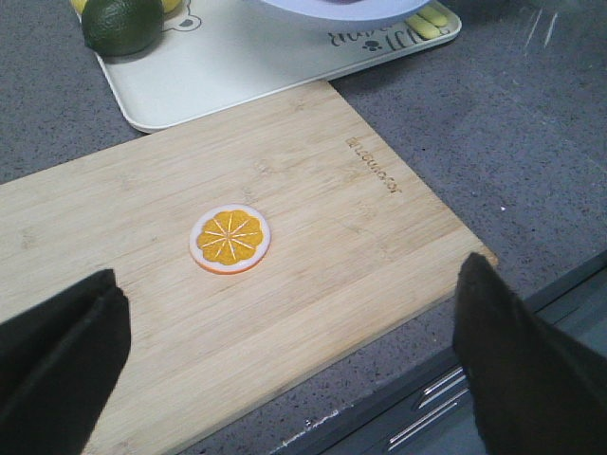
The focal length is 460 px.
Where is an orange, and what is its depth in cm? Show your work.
Location: (230, 236)
Edge pixels: (190, 238), (269, 238)
Span in pixels = 269 − 190 = 79 px
Actual span ≈ 5.6 cm
Depth = focal length × actual span ÷ span in pixels = 460 × 5.6 ÷ 79 = 32.6 cm
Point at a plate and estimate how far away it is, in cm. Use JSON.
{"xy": [372, 18], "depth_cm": 38.7}
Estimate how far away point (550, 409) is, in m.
0.072
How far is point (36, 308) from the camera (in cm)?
7.7
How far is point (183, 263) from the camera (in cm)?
32.0
